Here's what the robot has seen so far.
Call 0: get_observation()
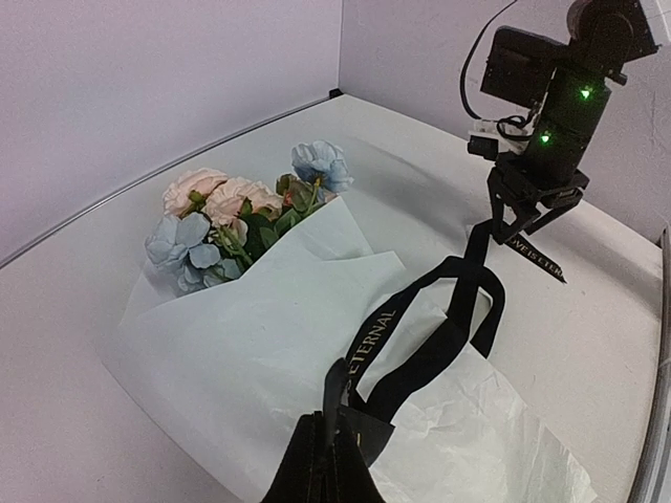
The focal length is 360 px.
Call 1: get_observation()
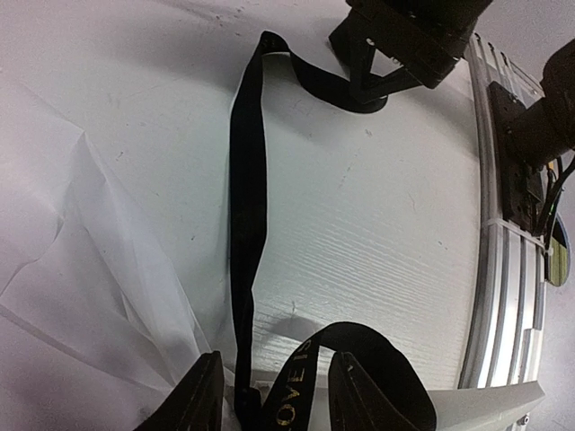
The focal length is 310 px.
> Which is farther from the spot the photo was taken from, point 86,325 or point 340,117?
point 340,117
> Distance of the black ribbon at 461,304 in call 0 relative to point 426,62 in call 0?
around 19.3 in
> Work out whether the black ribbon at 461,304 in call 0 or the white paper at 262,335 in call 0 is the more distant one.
the black ribbon
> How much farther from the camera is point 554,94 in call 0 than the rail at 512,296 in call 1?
1.9 in
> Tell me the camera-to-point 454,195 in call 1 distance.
around 9.5 in
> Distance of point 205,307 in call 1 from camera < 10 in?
yes
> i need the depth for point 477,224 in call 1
around 9.3 in
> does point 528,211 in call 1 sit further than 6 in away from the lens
yes
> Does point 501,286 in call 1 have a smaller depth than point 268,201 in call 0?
yes
